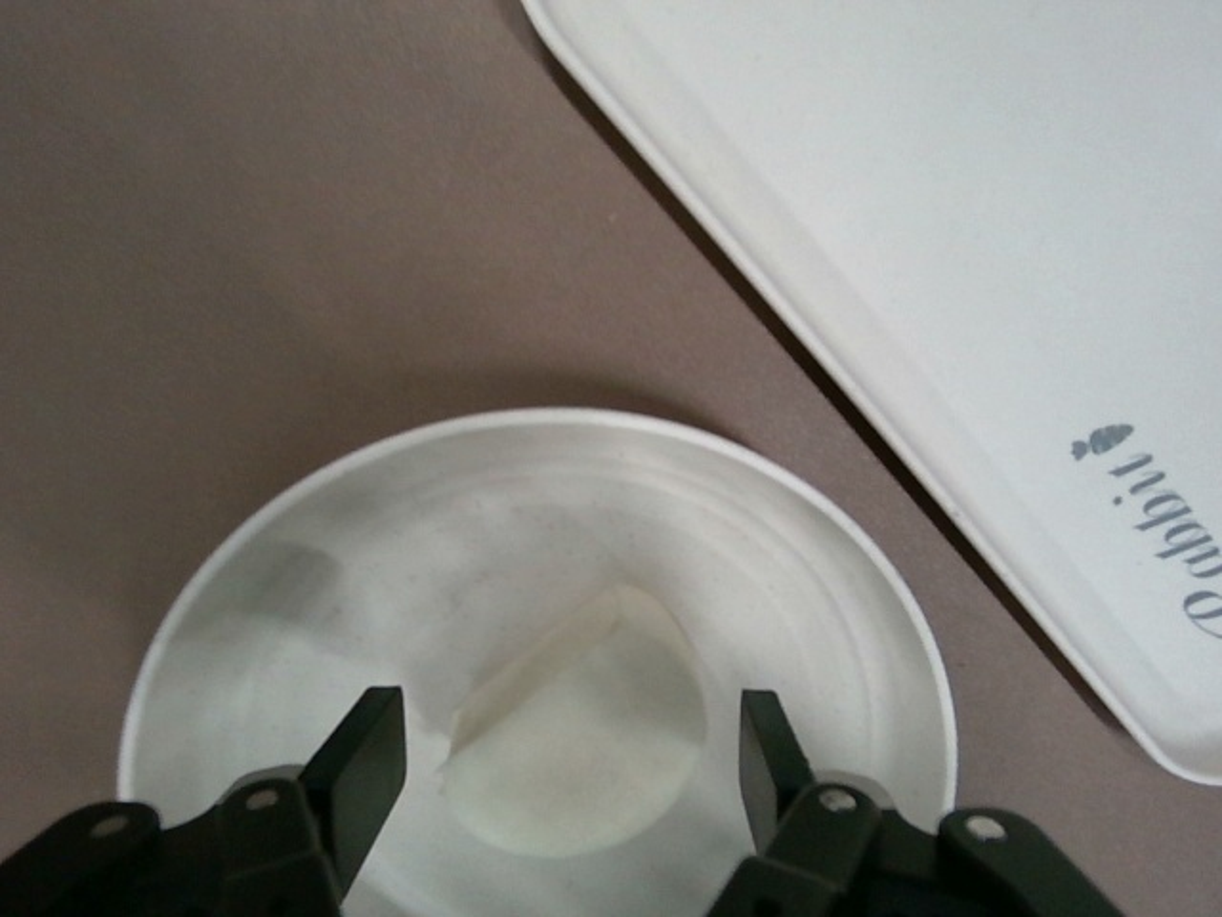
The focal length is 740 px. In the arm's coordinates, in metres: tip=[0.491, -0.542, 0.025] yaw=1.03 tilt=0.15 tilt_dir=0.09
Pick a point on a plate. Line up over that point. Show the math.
Plate: pixel (247, 553)
Where the gripper would land: (567, 685)
Offset right in the picture ≈ -0.066 m
Offset up in the picture ≈ 0.046 m
Picture right, in the arm's axes = (cos(yaw), sin(yaw)) = (cos(1.03), sin(1.03)) = (0.515, 0.857)
Picture up, in the arm's axes = (-sin(yaw), cos(yaw)) = (-0.857, 0.515)
Move = offset right * picture right + offset up * picture up = -0.066 * (0.515, 0.857) + 0.046 * (-0.857, 0.515) = (-0.073, -0.033) m
Goal = tip + move = (0.491, -0.542) + (-0.073, -0.033) = (0.418, -0.575) m
Length of the move = sqrt((-0.073)^2 + (-0.033)^2) = 0.080 m
Already lined up (within 0.02 m)? 0.080 >= 0.02, so no
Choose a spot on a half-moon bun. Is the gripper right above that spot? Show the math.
Half-moon bun: pixel (573, 749)
Where the gripper would land: (567, 685)
Offset right in the picture ≈ 0.001 m
Offset up in the picture ≈ -0.018 m
Picture right, in the arm's axes = (cos(yaw), sin(yaw)) = (cos(1.03), sin(1.03)) = (0.515, 0.857)
Picture up, in the arm's axes = (-sin(yaw), cos(yaw)) = (-0.857, 0.515)
Move = offset right * picture right + offset up * picture up = 0.001 * (0.515, 0.857) + (-0.018) * (-0.857, 0.515) = (0.016, -0.008) m
Goal = tip + move = (0.491, -0.542) + (0.016, -0.008) = (0.507, -0.550) m
Length of the move = sqrt(0.016^2 + (-0.008)^2) = 0.018 m
Lined up (within 0.02 m)? 0.018 < 0.02, so yes
